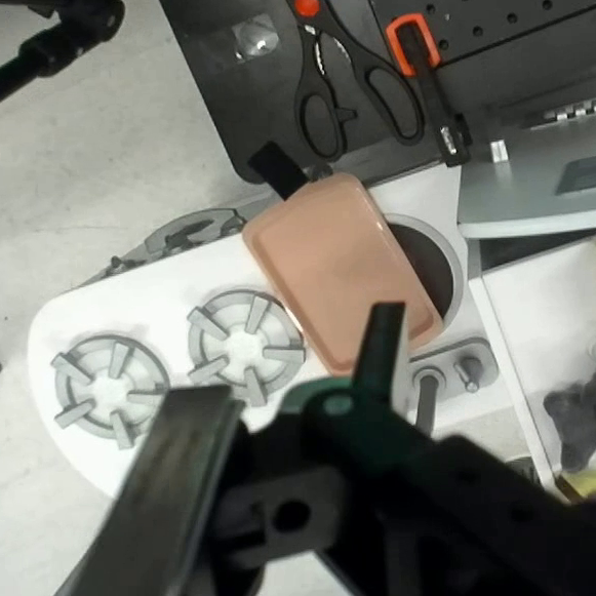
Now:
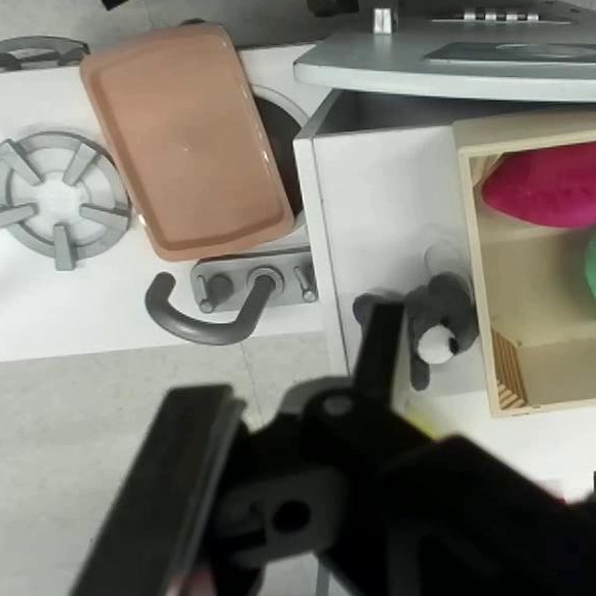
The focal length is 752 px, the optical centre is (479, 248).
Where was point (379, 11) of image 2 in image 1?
[494, 144]
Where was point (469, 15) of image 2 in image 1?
[561, 115]
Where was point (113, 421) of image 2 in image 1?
hidden
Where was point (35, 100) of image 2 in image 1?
[211, 269]
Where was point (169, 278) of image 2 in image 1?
hidden
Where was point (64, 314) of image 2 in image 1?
hidden
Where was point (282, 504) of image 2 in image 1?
on the gripper
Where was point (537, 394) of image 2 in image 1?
out of view
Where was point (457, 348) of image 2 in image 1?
out of view
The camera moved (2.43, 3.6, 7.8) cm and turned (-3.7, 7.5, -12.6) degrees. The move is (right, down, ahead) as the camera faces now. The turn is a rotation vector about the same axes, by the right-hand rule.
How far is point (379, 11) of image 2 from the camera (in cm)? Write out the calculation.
In image 1: (494, 144)
Lens distortion: small
Corrected for the turn = (494, 144) rotated by (3.7, -7.5, 12.6) degrees = (424, 89)
Parallax in y = 89 - 11 = 78 px
Pixels from centre = 89 - 248 = -159 px
Depth = (focal length * move down - pixels from centre * move ahead) / parallax = (752 * 3.6 - (-159) * 7.8) / 78 = (2707.2 - (-1240.2)) / 78 = 3947.4 / 78 = 50.6 cm
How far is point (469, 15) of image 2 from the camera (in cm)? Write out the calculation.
In image 1: (561, 115)
Lens distortion: small
Corrected for the turn = (561, 115) rotated by (3.7, -7.5, 12.6) degrees = (496, 76)
Parallax in y = 76 - 15 = 61 px
Pixels from centre = 76 - 248 = -172 px
Depth = (focal length * move down - pixels from centre * move ahead) / parallax = (752 * 3.6 - (-172) * 7.8) / 61 = (2707.2 - (-1341.6)) / 61 = 4048.8 / 61 = 66.4 cm
